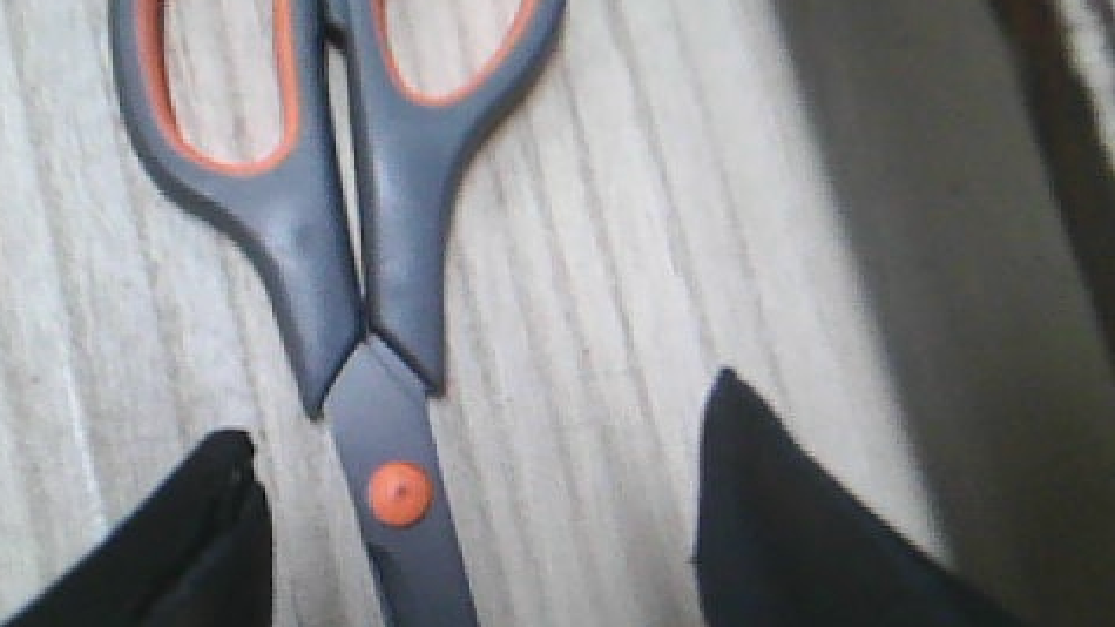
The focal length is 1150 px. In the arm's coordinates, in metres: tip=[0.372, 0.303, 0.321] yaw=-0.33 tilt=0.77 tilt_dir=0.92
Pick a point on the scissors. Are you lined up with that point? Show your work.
Scissors: pixel (365, 336)
Going straight down, the gripper lands at: (363, 558)
Error right in the picture ~ -0.002 m
Error up in the picture ~ 0.033 m
Picture right, in the arm's axes = (cos(yaw), sin(yaw)) = (cos(-0.33), sin(-0.33)) = (0.946, -0.324)
Picture up, in the arm's axes = (-sin(yaw), cos(yaw)) = (0.324, 0.946)
Move = error right * picture right + error up * picture up = -0.002 * (0.946, -0.324) + 0.033 * (0.324, 0.946) = (0.009, 0.032) m
New position = tip + move = (0.372, 0.303) + (0.009, 0.032) = (0.381, 0.335) m
Length of the move = sqrt(0.009**2 + 0.032**2) = 0.033 m
Lined up (within 0.02 m)? 0.033 >= 0.02, so no
